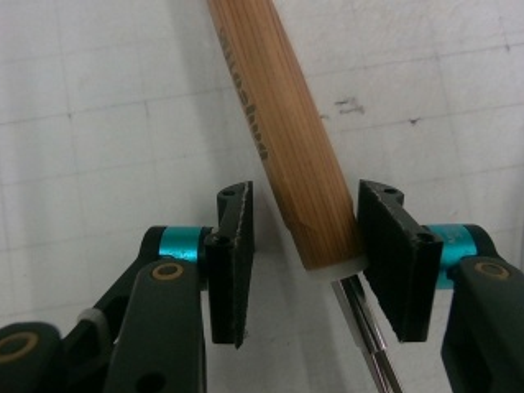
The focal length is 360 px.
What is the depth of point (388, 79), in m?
0.113
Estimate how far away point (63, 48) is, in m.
0.112
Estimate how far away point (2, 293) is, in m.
0.105
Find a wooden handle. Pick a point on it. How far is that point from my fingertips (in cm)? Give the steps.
Where the fingertips would meet: pixel (297, 217), depth ≈ 11.2 cm
Wooden handle: pixel (289, 135), depth ≈ 9.0 cm
Forward = object depth − fingertip depth = 9.0 − 11.2 = -2.2 cm
Right of the fingertips ≈ -0.4 cm
Down from the fingertips ≈ -2.2 cm
Distance = √(forward² + right² + down²) = √((-2.2)² + (-0.4)² + (-2.2)²) = 3.1 cm
